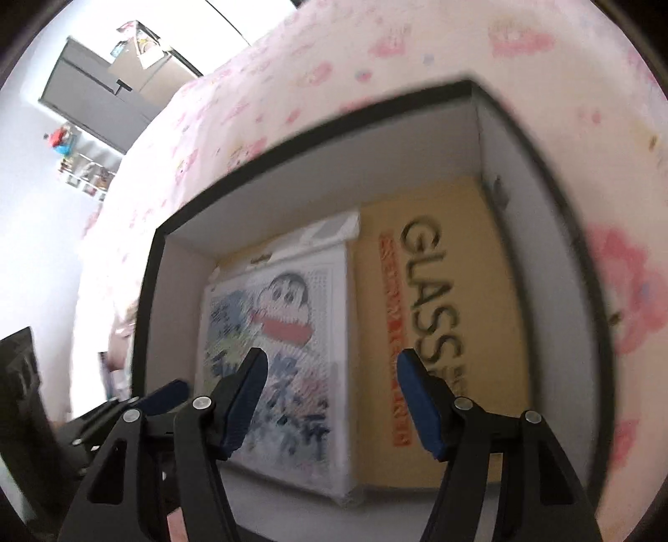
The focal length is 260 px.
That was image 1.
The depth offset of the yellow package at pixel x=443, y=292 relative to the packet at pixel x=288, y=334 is -0.030 meters.
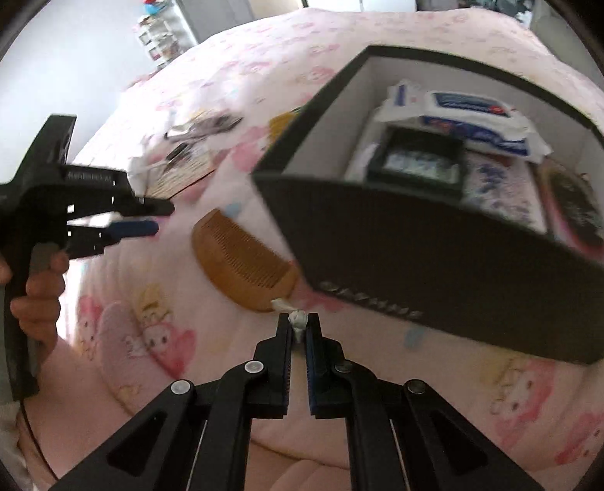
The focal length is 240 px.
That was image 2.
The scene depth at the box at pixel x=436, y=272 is 0.085 meters.
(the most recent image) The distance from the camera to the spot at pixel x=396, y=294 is 0.116 meters.
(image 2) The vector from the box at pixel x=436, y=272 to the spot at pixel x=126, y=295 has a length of 0.260 meters.
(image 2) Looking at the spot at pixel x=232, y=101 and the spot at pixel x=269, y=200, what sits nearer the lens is the spot at pixel x=269, y=200.
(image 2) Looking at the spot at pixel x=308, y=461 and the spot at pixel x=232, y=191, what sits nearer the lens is the spot at pixel x=308, y=461.
